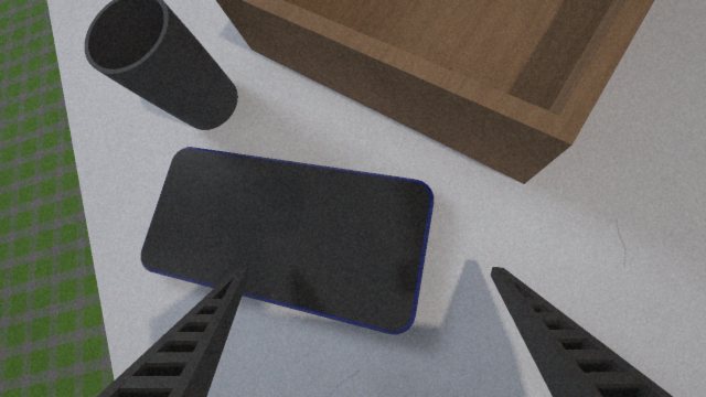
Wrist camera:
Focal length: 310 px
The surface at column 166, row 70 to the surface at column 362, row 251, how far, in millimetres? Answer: 120
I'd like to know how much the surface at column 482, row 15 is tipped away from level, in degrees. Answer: 0
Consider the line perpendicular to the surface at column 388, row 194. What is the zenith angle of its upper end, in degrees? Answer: 0
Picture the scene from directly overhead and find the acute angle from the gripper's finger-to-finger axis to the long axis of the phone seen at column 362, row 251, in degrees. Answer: 12
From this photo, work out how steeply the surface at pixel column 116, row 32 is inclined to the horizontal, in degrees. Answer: 89
